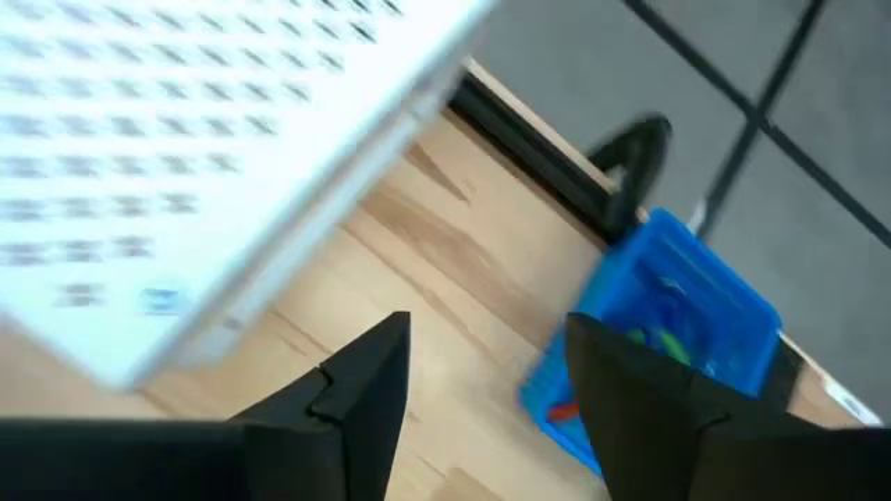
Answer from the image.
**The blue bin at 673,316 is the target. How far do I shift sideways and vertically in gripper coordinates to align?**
It's 0.150 m to the right and 0.098 m down.

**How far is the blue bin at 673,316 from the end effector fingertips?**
It measures 0.261 m.

